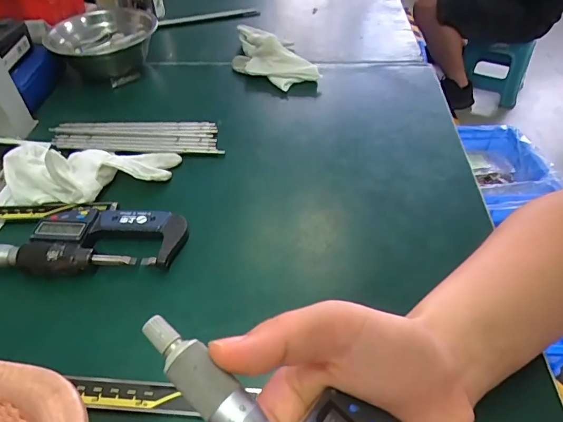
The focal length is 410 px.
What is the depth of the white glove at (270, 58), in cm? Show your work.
Endpoints: (240, 42), (320, 76)
True size ~ 10.8 cm
Apparent size = sqrt((320 - 240)**2 + (76 - 42)**2) = 87 px
Distance = focal length * true size / apparent size = 410 * 10.8 / 87 = 50.9 cm
